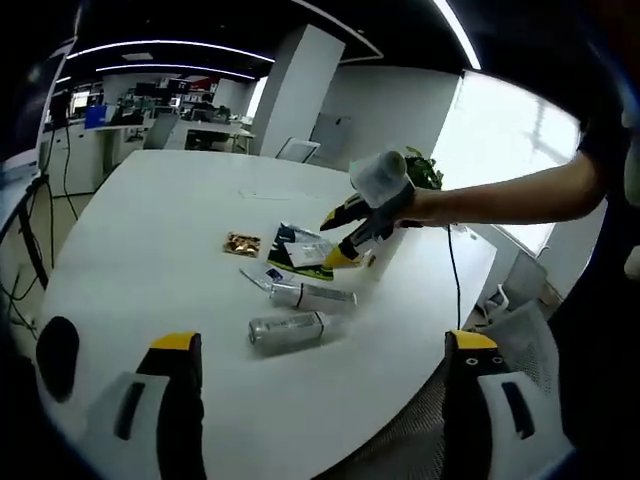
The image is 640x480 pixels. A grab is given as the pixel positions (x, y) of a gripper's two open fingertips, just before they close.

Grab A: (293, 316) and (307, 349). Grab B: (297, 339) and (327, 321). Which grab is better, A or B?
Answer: A

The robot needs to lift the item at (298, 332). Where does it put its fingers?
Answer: [[291, 312], [309, 354]]

